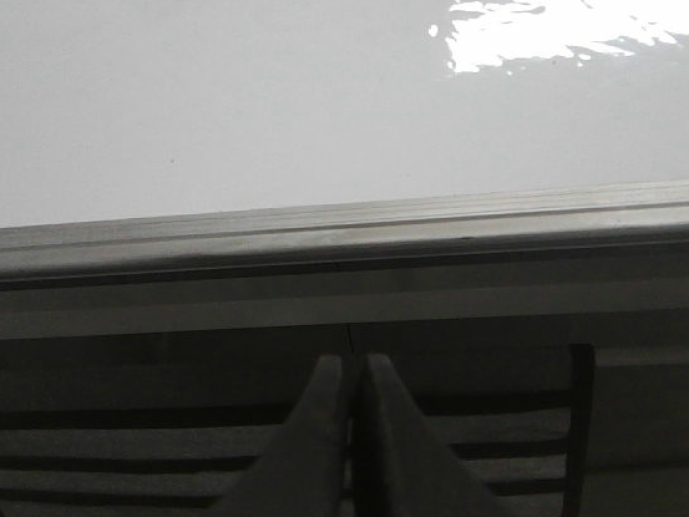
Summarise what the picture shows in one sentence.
A shiny white surface with a silver metal trim fills the top of the view, with dim grey panels and dark horizontal bands below it and blurry dark gripper fingers at the bottom.
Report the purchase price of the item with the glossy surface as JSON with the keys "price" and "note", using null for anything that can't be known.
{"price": null, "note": "The price can't be told from the photo."}
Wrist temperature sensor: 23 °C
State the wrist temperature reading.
23 °C
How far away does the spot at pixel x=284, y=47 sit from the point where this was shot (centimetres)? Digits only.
25.7
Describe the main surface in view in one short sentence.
It is a smooth, glossy white surface with a ridged metallic edge.
